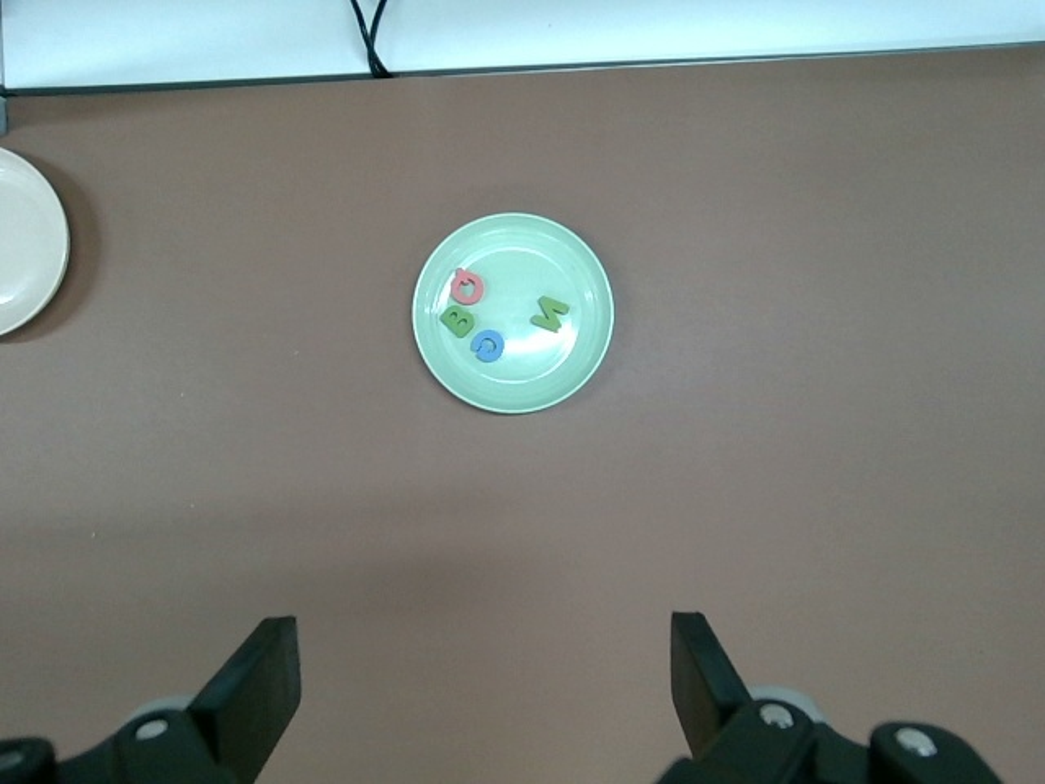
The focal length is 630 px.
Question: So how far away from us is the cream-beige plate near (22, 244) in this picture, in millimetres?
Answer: 636

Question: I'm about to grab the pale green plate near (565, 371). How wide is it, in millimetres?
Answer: 200

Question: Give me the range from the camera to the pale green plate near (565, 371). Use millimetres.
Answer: 633

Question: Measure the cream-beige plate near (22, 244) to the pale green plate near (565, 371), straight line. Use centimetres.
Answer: 56.7

